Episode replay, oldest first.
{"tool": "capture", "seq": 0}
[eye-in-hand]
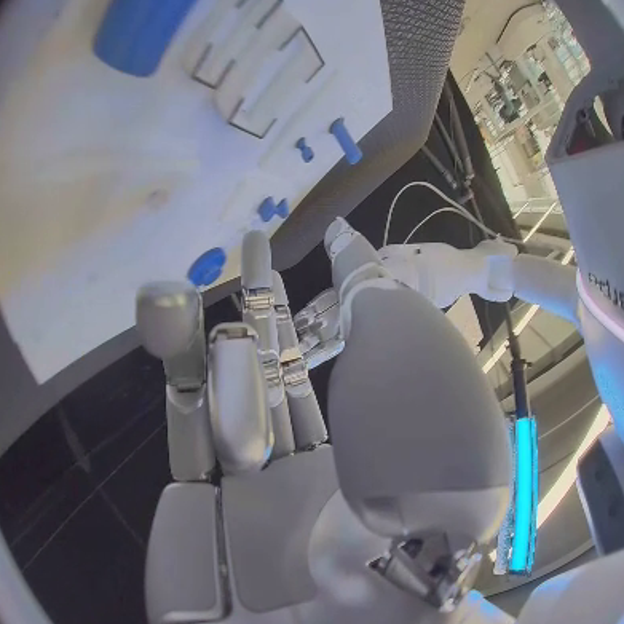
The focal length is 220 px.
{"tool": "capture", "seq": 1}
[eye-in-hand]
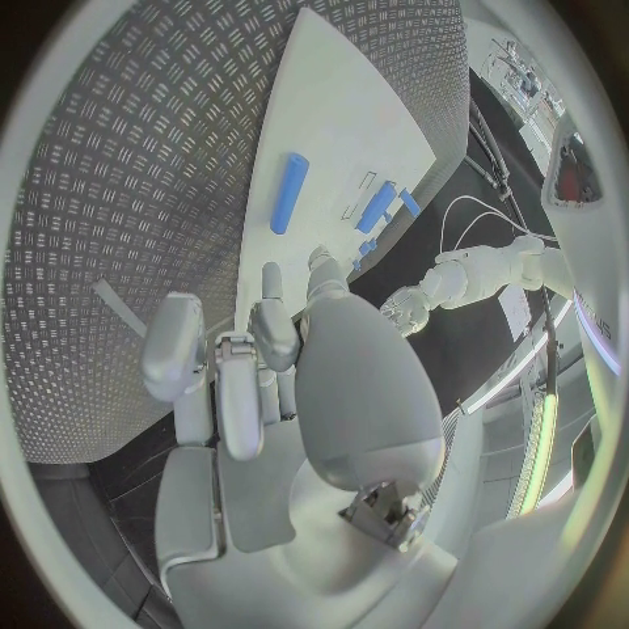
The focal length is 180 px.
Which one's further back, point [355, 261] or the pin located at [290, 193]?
Point [355, 261].
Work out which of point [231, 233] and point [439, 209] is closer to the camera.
Point [231, 233].
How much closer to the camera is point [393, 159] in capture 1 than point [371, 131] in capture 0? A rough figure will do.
117 mm.
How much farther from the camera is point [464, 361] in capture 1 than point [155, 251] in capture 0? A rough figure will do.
699 mm.
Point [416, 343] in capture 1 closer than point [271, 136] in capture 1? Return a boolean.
False
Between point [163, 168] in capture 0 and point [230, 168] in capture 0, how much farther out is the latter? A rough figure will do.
About 55 mm.
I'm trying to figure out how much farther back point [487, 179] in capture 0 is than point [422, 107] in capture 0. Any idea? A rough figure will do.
About 733 mm.
